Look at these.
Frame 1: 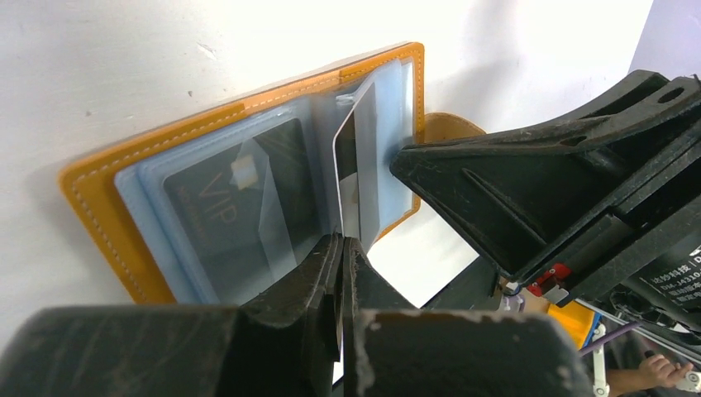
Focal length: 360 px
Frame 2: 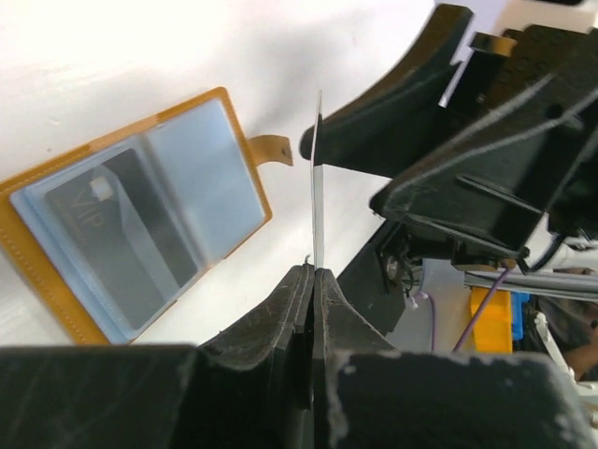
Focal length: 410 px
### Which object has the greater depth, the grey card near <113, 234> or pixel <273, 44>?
pixel <273, 44>

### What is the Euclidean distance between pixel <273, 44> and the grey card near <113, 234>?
19.7 cm

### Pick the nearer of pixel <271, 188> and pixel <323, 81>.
pixel <271, 188>

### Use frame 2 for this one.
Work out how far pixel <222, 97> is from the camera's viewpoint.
28.3 cm

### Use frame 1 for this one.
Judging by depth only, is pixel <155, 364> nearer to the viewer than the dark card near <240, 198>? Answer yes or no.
yes

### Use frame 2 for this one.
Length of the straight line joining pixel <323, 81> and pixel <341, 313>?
32.9 cm

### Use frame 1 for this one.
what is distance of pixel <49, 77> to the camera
8.8 cm

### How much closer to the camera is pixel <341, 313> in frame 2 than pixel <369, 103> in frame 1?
6.7 cm

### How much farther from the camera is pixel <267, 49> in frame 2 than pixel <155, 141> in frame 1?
21.0 cm

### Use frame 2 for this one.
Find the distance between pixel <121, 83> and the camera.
22.6 cm

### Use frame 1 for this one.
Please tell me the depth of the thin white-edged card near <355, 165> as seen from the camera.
16.6 cm

